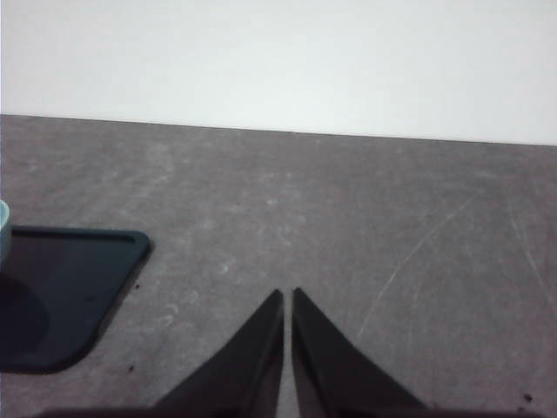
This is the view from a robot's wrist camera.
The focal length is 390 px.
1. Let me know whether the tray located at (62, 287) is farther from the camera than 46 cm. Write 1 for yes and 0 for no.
0
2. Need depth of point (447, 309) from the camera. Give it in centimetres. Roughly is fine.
32
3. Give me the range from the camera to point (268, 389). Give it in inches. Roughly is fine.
4
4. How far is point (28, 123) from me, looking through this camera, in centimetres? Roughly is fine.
68
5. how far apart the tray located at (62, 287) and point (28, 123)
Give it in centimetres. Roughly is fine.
49
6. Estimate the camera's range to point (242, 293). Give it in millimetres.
325
